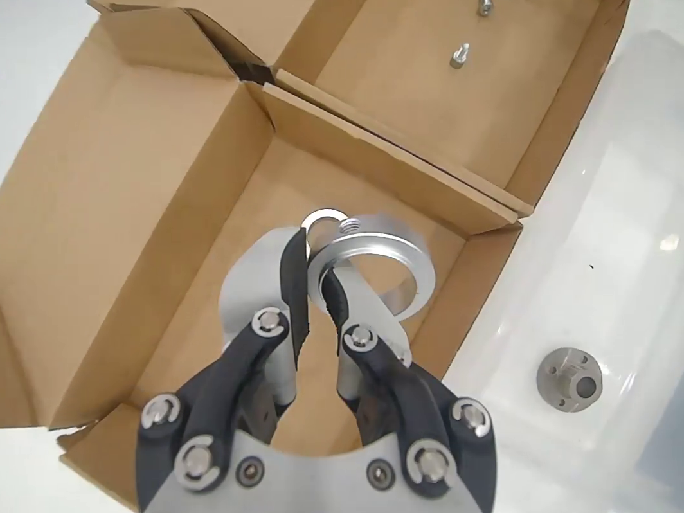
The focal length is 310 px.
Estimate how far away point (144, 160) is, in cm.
25.1
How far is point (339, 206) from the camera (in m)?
0.28
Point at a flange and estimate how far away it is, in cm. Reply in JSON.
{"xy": [568, 378], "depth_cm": 24.4}
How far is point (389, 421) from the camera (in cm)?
7.0
